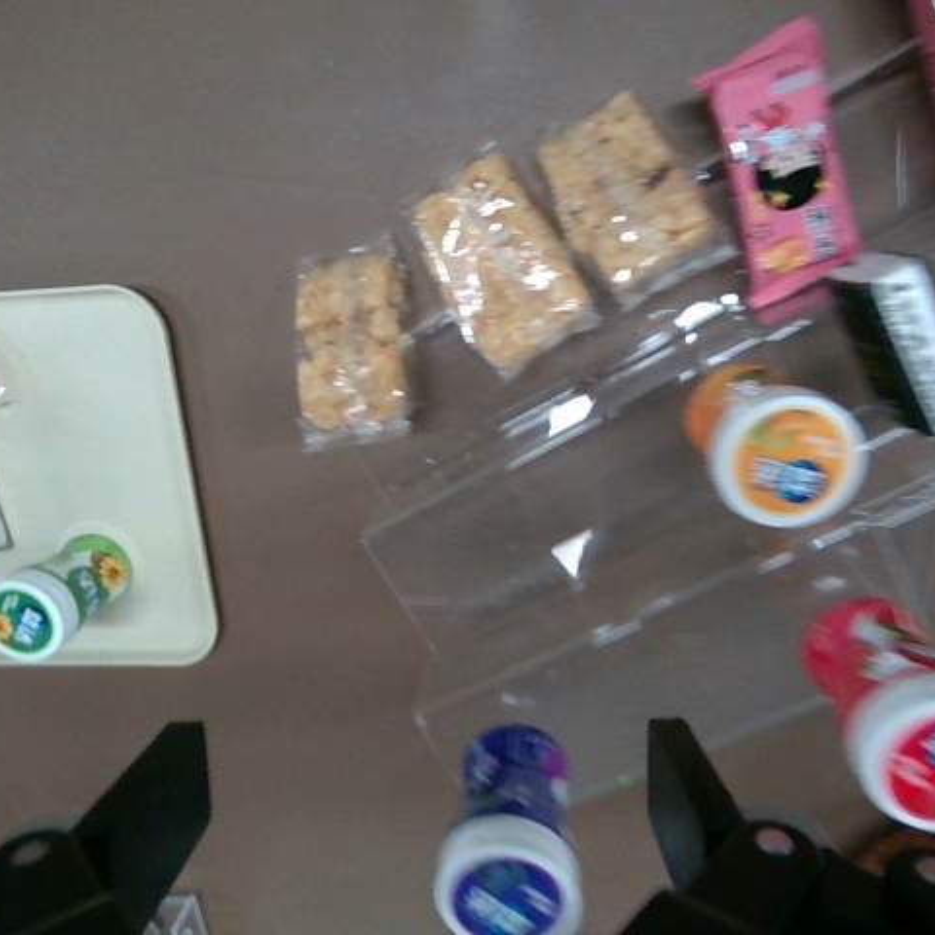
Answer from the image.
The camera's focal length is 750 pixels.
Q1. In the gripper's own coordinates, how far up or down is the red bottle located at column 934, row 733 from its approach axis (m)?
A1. 0.048 m down

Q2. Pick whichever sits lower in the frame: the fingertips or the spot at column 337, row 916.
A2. the spot at column 337, row 916

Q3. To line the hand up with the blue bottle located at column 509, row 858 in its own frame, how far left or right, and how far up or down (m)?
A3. 0.020 m to the right, then 0.111 m down

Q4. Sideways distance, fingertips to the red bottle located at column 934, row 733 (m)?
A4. 0.162 m to the right

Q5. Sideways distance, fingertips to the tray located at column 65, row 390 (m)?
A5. 0.269 m to the left

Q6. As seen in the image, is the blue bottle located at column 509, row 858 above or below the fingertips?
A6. below

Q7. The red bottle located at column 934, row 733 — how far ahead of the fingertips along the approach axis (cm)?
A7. 9.1 cm

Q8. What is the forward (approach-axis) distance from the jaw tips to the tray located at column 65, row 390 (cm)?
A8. 35.0 cm

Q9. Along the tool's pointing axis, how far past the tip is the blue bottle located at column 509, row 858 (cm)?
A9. 11.6 cm

